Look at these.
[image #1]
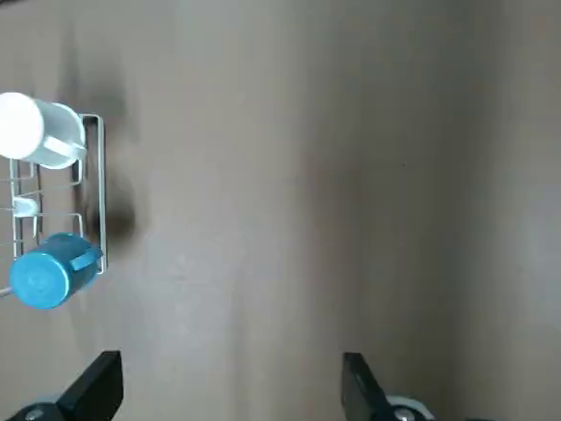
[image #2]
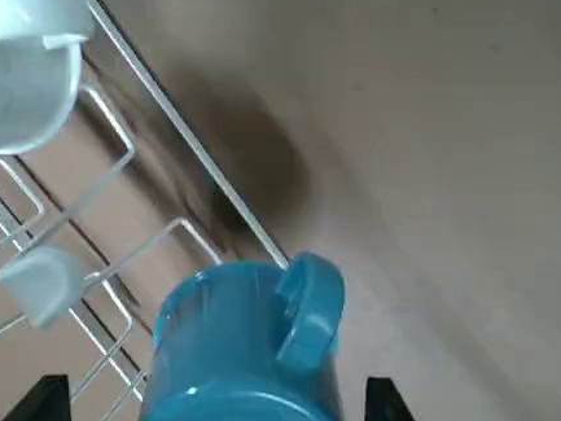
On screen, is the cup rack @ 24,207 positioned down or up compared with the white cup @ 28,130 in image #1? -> down
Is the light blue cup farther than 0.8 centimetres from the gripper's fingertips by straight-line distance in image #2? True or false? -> true
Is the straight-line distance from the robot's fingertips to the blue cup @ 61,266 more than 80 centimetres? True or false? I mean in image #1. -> false
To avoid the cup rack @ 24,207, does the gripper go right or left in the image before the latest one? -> right
